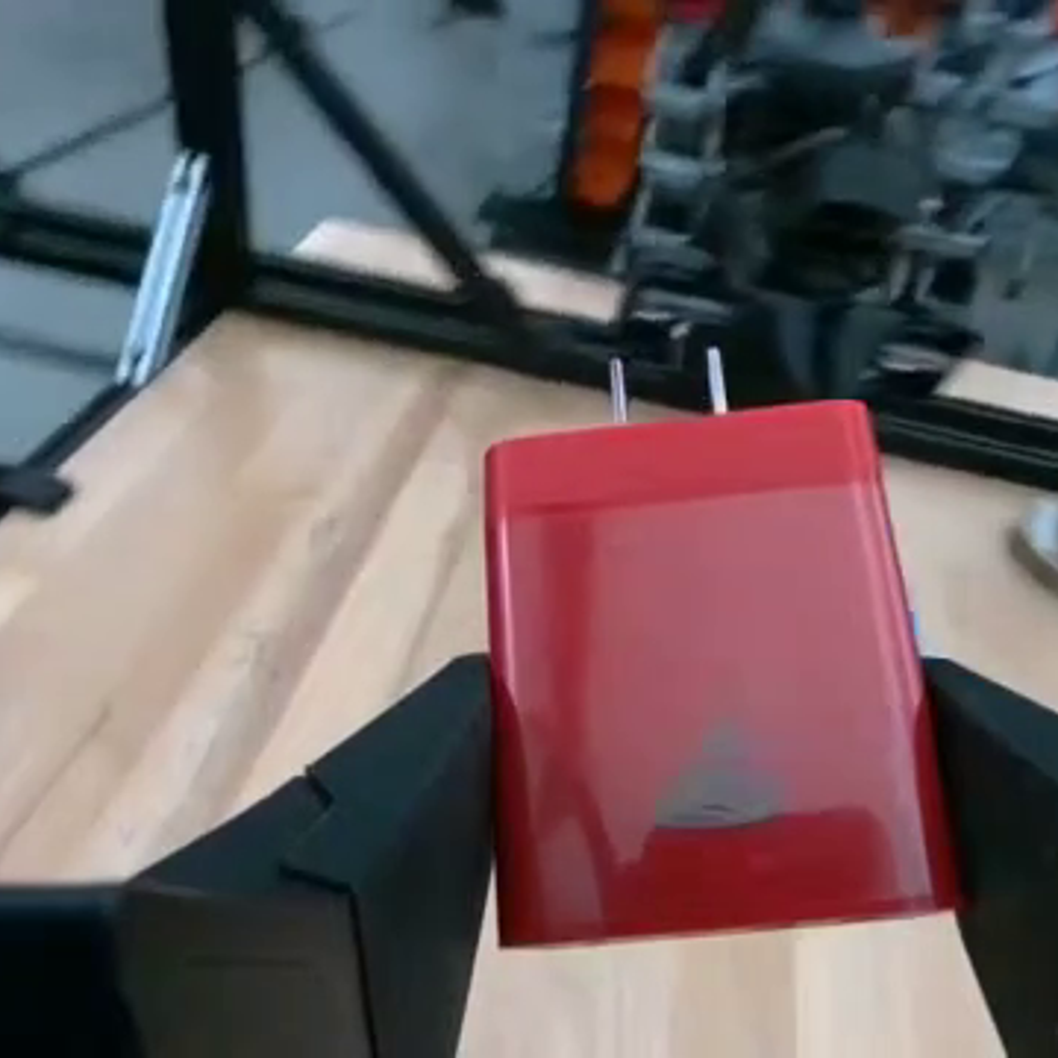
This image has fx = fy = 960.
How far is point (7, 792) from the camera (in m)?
0.38
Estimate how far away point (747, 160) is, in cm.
48.4
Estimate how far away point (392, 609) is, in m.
0.48
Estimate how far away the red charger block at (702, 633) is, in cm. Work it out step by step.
Real size ~ 5.4 cm
Endpoints: (683, 422), (729, 929)
Apparent size = sqrt((729 - 683)**2 + (929 - 422)**2) = 509 px
Distance from the camera = focal length * real size / apparent size = 960 * 5.4 / 509 = 10.2 cm
